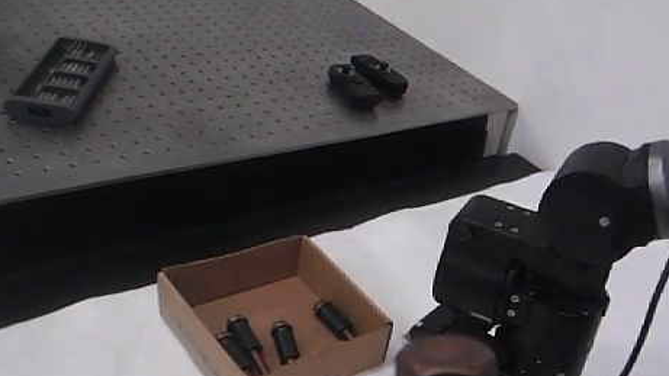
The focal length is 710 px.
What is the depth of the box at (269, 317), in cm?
62.7
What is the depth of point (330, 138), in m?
0.867
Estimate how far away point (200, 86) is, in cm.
89.9
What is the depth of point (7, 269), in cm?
68.1
